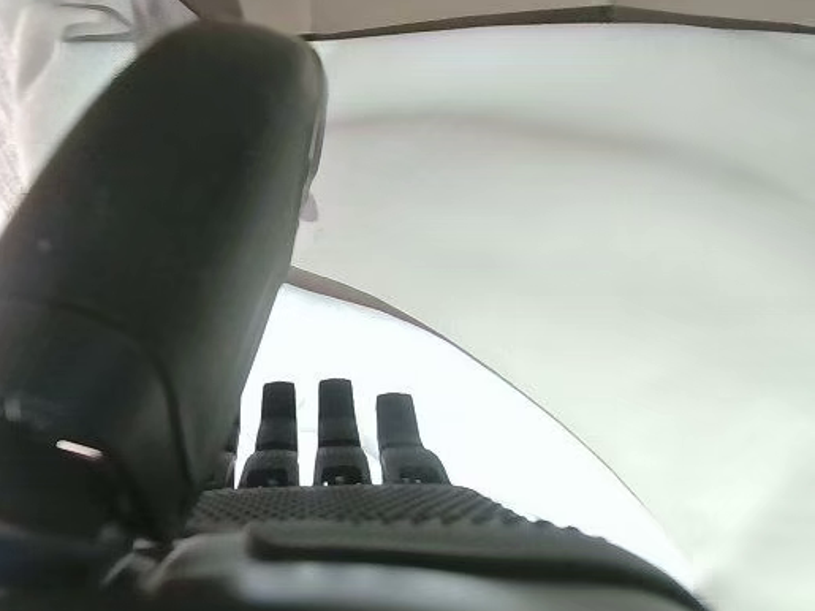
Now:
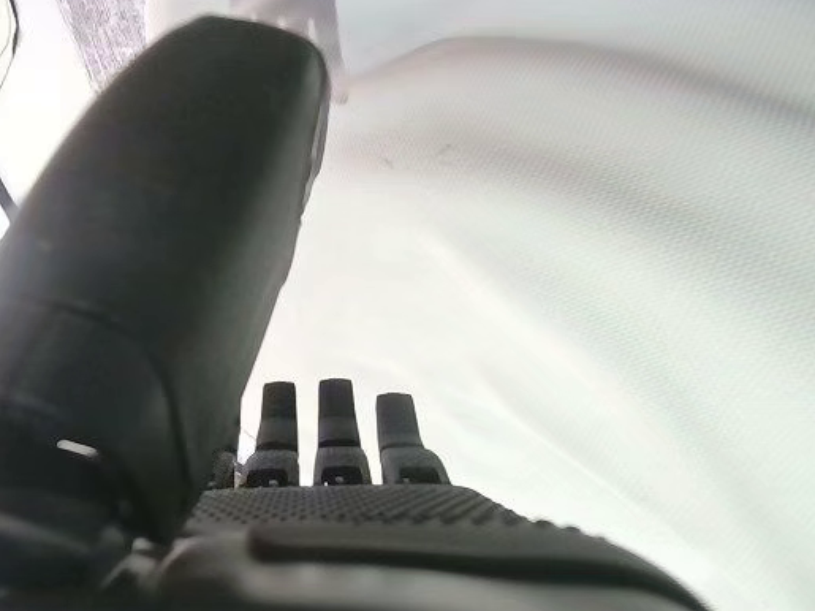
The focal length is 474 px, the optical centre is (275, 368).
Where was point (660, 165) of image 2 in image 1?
[523, 197]
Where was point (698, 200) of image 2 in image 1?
[568, 225]
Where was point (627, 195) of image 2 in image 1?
[498, 231]
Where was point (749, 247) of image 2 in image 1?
[630, 263]
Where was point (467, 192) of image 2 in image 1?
[344, 252]
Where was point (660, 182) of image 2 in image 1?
[527, 214]
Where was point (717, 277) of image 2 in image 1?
[607, 299]
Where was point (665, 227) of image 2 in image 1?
[542, 256]
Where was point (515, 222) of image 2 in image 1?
[396, 274]
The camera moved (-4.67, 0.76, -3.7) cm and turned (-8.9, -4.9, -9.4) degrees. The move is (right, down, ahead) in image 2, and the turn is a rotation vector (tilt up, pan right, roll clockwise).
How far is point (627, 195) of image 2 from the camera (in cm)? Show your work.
Match in image 1: (498, 231)
Lens distortion: small
Corrected for the turn = (498, 231) rotated by (8.9, 4.9, 9.4) degrees = (592, 185)
Disparity in x = 592 − 627 = -35 px
Pixels from centre = 592 − 275 = 317 px
Depth = (focal length × move right − pixels from centre × move ahead) / disparity = (474 × (-4.67) − 317 × (-3.7)) / (-35) = (-2213.58 − (-1172.9)) / (-35) = -1040.68 / (-35) = 29.7 cm
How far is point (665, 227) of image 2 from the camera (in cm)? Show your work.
Match in image 1: (542, 256)
Lens distortion: small
Corrected for the turn = (542, 256) rotated by (8.9, 4.9, 9.4) degrees = (635, 220)
Disparity in x = 635 − 665 = -30 px
Pixels from centre = 635 − 275 = 360 px
Depth = (focal length × move right − pixels from centre × move ahead) / disparity = (474 × (-4.67) − 360 × (-3.7)) / (-30) = (-2213.58 − (-1332)) / (-30) = -881.58 / (-30) = 29.4 cm
